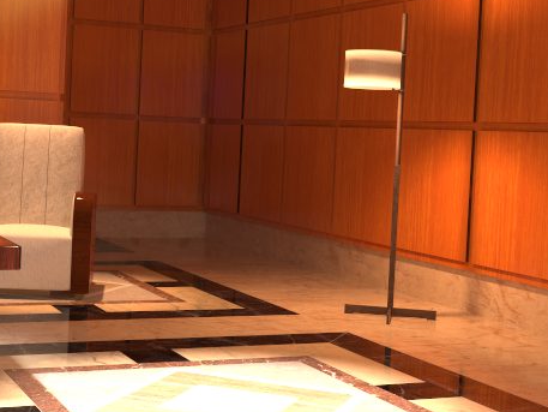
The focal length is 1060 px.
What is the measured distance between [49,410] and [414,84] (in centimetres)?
373

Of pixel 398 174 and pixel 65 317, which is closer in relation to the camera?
pixel 65 317

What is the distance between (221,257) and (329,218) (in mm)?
1110

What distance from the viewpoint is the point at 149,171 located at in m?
9.42

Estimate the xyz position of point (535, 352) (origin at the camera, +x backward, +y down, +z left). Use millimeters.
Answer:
(-5102, 687, -1228)

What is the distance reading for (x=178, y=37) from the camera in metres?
9.44

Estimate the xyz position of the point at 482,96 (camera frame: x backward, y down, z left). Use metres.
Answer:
(-6.01, -0.61, -1.17)

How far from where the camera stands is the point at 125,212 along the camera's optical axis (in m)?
9.41

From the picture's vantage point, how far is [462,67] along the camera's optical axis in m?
6.18

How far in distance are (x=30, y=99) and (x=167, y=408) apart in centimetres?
355

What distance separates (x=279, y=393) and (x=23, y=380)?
0.97m

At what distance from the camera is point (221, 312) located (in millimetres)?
5726

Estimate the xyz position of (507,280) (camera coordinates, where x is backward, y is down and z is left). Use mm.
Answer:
(-5882, 403, -1271)

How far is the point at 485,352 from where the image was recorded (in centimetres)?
503

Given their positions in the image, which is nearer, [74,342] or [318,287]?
[74,342]

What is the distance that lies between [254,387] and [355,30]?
148 inches

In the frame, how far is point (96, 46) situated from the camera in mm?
9112

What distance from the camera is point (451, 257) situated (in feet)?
20.5

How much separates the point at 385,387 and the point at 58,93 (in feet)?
11.4

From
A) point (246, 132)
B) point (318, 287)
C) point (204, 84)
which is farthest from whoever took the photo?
point (204, 84)

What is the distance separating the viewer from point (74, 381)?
4.01m

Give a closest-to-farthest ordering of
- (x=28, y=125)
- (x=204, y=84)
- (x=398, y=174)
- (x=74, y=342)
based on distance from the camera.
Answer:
1. (x=74, y=342)
2. (x=398, y=174)
3. (x=28, y=125)
4. (x=204, y=84)

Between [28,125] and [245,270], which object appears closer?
[28,125]
